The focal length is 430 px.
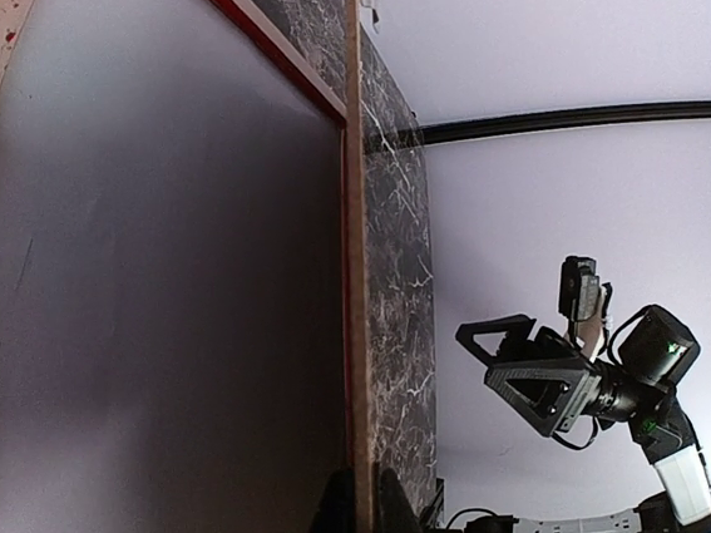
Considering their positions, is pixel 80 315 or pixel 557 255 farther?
pixel 557 255

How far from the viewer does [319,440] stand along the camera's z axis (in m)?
0.319

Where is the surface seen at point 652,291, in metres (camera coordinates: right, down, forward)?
(0.588, 0.052, 0.712)

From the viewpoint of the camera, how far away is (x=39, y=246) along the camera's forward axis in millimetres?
127

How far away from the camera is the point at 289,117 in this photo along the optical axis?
1.039 ft

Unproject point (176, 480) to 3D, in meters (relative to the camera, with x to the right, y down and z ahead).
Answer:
(-0.086, 0.104, 0.178)

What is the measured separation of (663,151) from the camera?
0.732 meters

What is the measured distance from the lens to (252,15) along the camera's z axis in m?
0.245

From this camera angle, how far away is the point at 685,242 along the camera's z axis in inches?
27.44

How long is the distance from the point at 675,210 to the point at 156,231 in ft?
3.027

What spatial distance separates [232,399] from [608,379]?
1.093 feet

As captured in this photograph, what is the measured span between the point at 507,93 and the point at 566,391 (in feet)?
2.089

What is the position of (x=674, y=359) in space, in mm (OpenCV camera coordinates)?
(297, 88, 320)

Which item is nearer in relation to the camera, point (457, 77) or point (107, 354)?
point (107, 354)

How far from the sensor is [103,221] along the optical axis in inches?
6.17

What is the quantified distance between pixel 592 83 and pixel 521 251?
36.8 centimetres

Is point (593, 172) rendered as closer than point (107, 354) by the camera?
No

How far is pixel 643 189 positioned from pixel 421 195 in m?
0.477

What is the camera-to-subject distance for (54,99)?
0.131 metres

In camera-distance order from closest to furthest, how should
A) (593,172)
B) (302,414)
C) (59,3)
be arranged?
(59,3) < (302,414) < (593,172)

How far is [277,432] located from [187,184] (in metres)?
0.166

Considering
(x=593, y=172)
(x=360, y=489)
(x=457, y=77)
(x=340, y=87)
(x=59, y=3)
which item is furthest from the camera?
(x=593, y=172)

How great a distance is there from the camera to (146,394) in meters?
0.170
